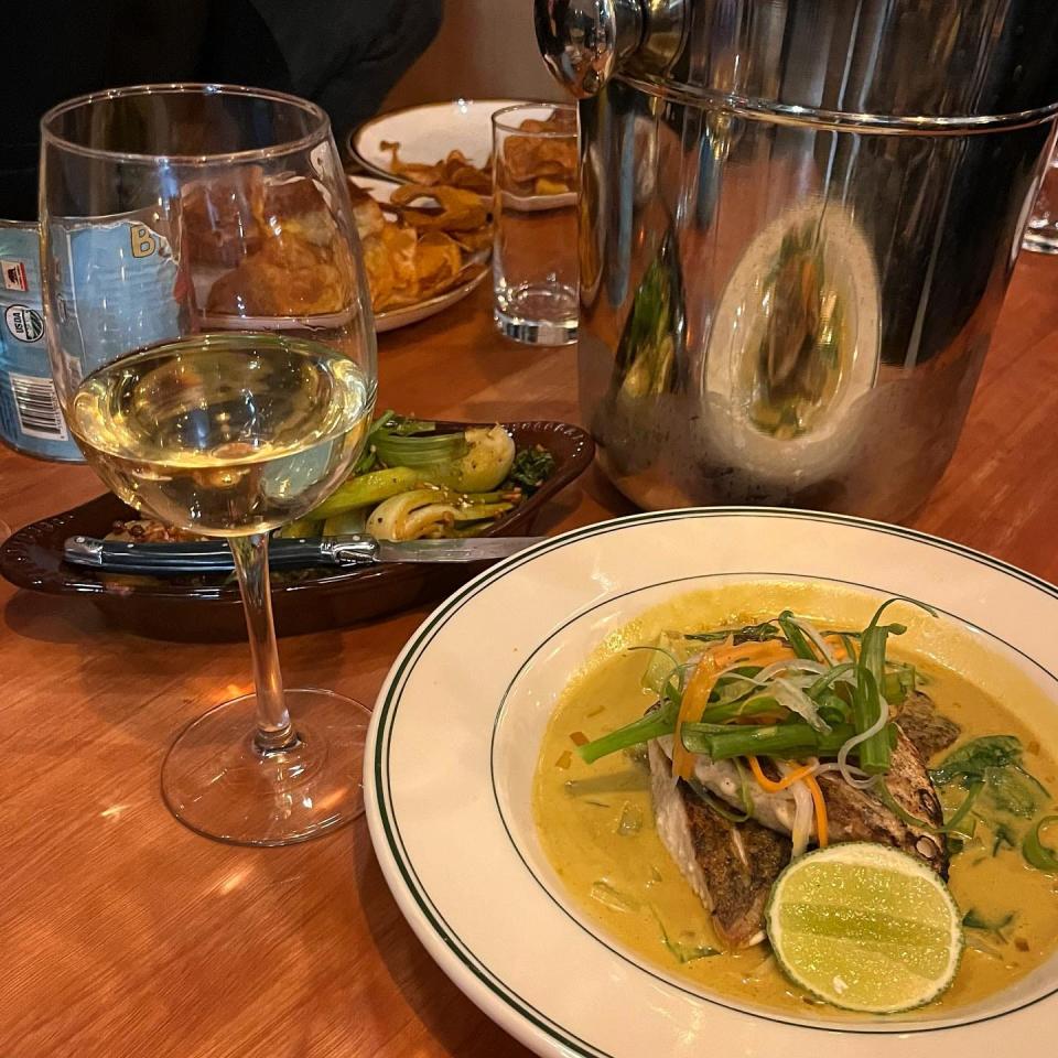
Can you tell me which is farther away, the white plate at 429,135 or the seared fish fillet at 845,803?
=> The white plate
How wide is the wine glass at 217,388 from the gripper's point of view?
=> Approx. 8.7cm
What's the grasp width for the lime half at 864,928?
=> Approx. 5.3cm
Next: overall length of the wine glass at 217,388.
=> Approx. 21.3cm
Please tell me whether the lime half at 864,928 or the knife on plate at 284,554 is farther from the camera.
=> The knife on plate
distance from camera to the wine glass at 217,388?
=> Approx. 45.8cm
